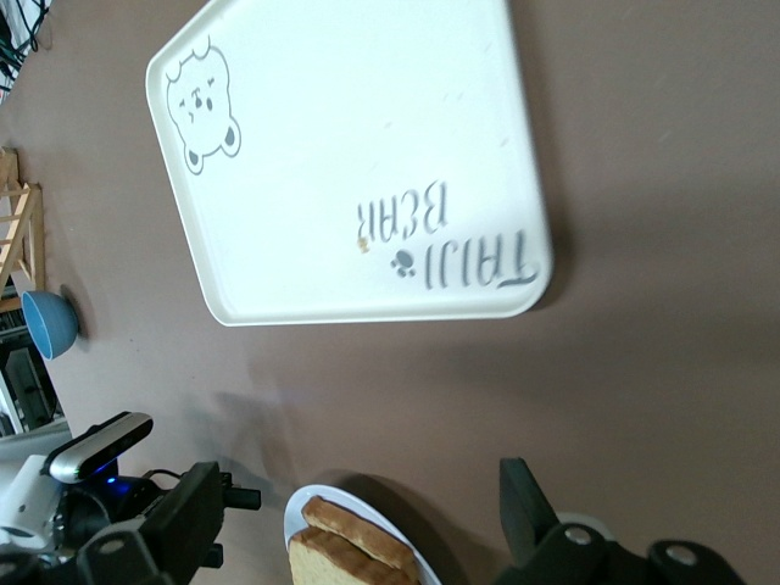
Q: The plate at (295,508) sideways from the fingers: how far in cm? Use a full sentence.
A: Centering the tool tip on the plate at (295,508) calls for a sideways translation of 8.1 cm left.
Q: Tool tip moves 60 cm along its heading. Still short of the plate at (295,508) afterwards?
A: no
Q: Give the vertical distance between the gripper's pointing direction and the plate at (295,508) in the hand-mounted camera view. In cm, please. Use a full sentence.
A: The TCP, moving up or down in the tool frame to center on the plate at (295,508), needs to go 18.1 cm down.
